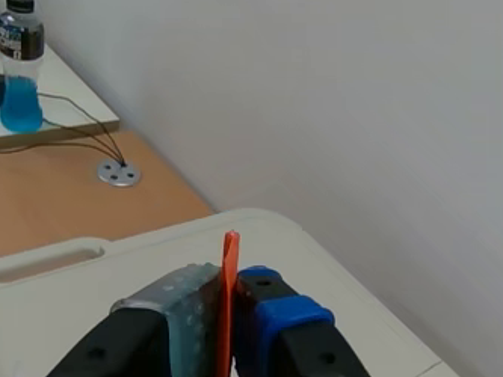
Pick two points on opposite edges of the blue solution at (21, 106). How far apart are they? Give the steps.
True size ≈ 8.9 cm
Edge pixels: (21, 77), (21, 131)
Size in the image = 131 - 77 = 54 px
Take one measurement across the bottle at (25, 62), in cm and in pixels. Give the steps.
True size ≈ 5.8 cm
Edge pixels: (2, 62), (40, 62)
Size in the image = 40 - 2 = 38 px
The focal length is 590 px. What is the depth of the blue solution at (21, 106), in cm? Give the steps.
Depth = focal length × true size / size in the image = 590 × 8.9 / 54 = 97.2 cm
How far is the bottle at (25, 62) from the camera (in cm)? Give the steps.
Depth = focal length × true size / size in the image = 590 × 5.8 / 38 = 90.1 cm
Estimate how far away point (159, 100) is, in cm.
102.7
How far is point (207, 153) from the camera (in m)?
0.98
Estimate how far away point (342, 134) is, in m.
0.77
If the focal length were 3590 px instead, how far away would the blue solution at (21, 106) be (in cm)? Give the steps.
Depth = focal length × true size / size in the image = 3590 × 8.9 / 54 = 591.7 cm
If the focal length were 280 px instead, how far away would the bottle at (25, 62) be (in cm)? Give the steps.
Depth = focal length × true size / size in the image = 280 × 5.8 / 38 = 42.7 cm
